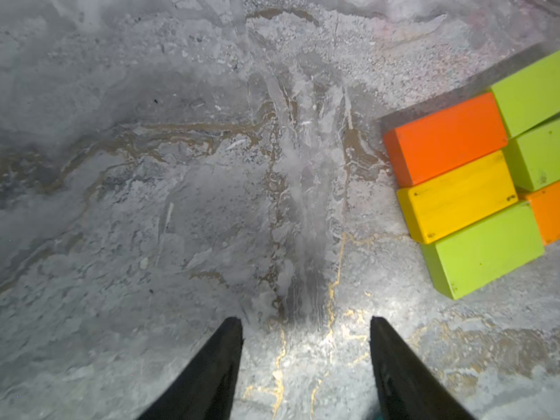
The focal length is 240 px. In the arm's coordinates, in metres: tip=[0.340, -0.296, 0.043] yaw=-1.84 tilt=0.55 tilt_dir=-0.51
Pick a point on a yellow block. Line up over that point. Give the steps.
Yellow block: at (469, 193)
Spot straight below the gripper: (298, 302)
Offset right in the image ≈ 0.089 m
Offset up in the image ≈ 0.055 m
Image right, in the arm's axes = (cos(yaw), sin(yaw)) = (cos(-1.84), sin(-1.84)) = (-0.266, -0.964)
Image up, in the arm's axes = (-sin(yaw), cos(yaw)) = (0.964, -0.266)
Move = offset right * image right + offset up * image up = 0.089 * (-0.266, -0.964) + 0.055 * (0.964, -0.266) = (0.029, -0.100) m
New position = tip + move = (0.340, -0.296) + (0.029, -0.100) = (0.369, -0.396) m
Distance to move = sqrt(0.029^2 + (-0.100)^2) = 0.104 m
Lined up already (within 0.02 m)? 0.104 >= 0.02, so no
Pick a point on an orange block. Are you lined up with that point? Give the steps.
Orange block: at (436, 143)
Spot straight below the gripper: (298, 302)
Offset right in the image ≈ 0.071 m
Offset up in the image ≈ 0.079 m
Image right, in the arm's axes = (cos(yaw), sin(yaw)) = (cos(-1.84), sin(-1.84)) = (-0.266, -0.964)
Image up, in the arm's axes = (-sin(yaw), cos(yaw)) = (0.964, -0.266)
Move = offset right * image right + offset up * image up = 0.071 * (-0.266, -0.964) + 0.079 * (0.964, -0.266) = (0.057, -0.089) m
New position = tip + move = (0.340, -0.296) + (0.057, -0.089) = (0.397, -0.385) m
Distance to move = sqrt(0.057^2 + (-0.089)^2) = 0.106 m
Lined up (within 0.02 m)? 0.106 >= 0.02, so no
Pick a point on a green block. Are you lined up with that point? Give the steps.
Green block: at (481, 252)
Spot straight below the gripper: (298, 302)
Offset right in the image ≈ 0.095 m
Offset up in the image ≈ 0.025 m
Image right, in the arm's axes = (cos(yaw), sin(yaw)) = (cos(-1.84), sin(-1.84)) = (-0.266, -0.964)
Image up, in the arm's axes = (-sin(yaw), cos(yaw)) = (0.964, -0.266)
Move = offset right * image right + offset up * image up = 0.095 * (-0.266, -0.964) + 0.025 * (0.964, -0.266) = (-0.001, -0.098) m
New position = tip + move = (0.340, -0.296) + (-0.001, -0.098) = (0.339, -0.394) m
Distance to move = sqrt((-0.001)^2 + (-0.098)^2) = 0.098 m
Lined up (within 0.02 m)? 0.098 >= 0.02, so no
